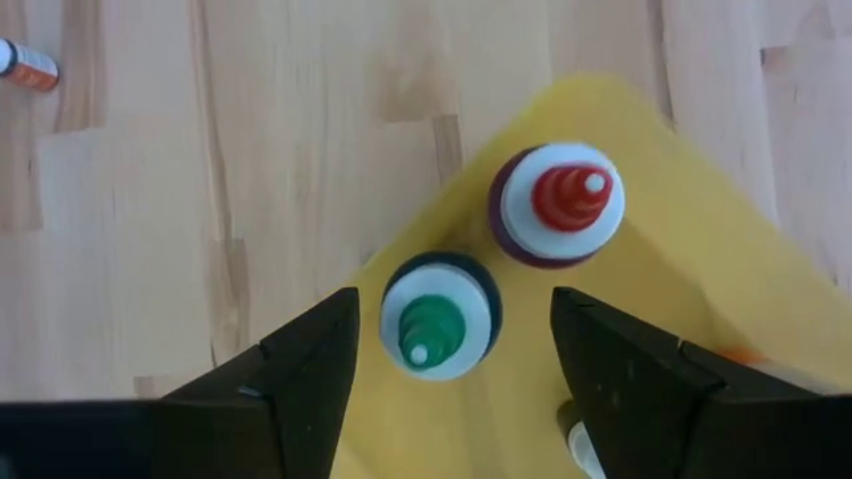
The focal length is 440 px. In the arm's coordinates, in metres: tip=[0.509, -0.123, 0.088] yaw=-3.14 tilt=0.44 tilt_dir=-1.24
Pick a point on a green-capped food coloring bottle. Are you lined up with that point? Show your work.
Green-capped food coloring bottle: at (438, 325)
Going straight down, the gripper lands at: (465, 310)
Gap right in the image ≈ -0.005 m
Gap up in the image ≈ -0.002 m
Image right, in the arm's axes = (cos(yaw), sin(yaw)) = (cos(-3.14), sin(-3.14)) = (-1.000, -0.002)
Image up, in the arm's axes = (-sin(yaw), cos(yaw)) = (0.002, -1.000)
Move = gap right × image right + gap up × image up = -0.005 × (-1.000, -0.002) + (-0.002) × (0.002, -1.000) = (0.005, 0.002) m
New position = tip + move = (0.509, -0.123) + (0.005, 0.002) = (0.514, -0.121) m
Length of the move = √(0.005² + 0.002²) = 0.005 m
Lined up (within 0.02 m)? 0.005 < 0.02, so yes
